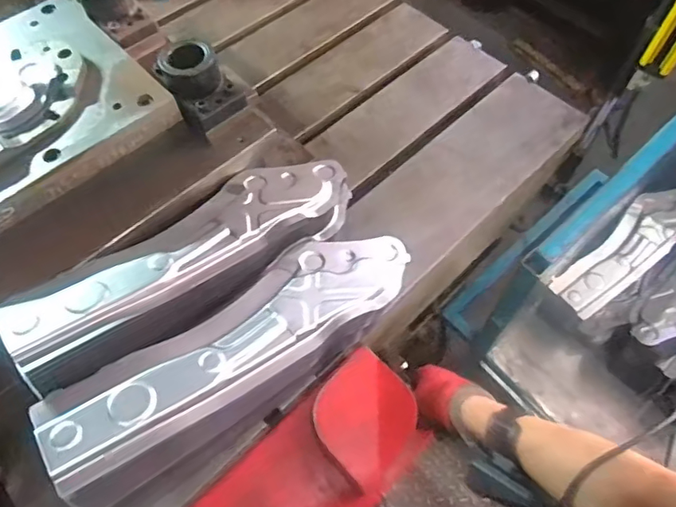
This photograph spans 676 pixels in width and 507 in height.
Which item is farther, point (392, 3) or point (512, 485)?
point (392, 3)

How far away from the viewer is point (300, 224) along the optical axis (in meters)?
0.657

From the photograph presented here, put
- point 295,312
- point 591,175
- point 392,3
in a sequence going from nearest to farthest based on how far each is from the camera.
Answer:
1. point 295,312
2. point 392,3
3. point 591,175

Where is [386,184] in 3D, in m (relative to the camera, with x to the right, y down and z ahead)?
(0.079, -0.114, 0.816)

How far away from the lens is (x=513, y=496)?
20.58 inches

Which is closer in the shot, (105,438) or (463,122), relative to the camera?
(105,438)

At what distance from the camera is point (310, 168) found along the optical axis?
2.366ft

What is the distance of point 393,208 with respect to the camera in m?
0.815

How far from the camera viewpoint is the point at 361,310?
61.8 centimetres

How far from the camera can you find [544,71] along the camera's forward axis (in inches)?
99.01

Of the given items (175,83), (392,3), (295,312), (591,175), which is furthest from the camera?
(591,175)

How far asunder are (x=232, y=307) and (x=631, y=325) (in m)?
0.823

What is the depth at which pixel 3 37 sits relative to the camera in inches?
27.02

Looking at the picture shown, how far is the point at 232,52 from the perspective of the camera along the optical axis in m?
1.006

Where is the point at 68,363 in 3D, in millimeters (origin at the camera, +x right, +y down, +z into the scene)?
(-270, 109, 530)

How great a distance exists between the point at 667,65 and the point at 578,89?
1.769 metres

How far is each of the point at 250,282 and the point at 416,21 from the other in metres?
0.689

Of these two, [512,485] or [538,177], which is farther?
[538,177]

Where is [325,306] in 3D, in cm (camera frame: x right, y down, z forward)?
(-1.4, 6.1, 60.4)

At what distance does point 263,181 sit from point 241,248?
123 mm

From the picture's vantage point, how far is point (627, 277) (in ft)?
3.417

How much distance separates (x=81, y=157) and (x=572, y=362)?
1.020 m

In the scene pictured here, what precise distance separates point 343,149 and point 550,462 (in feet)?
1.849
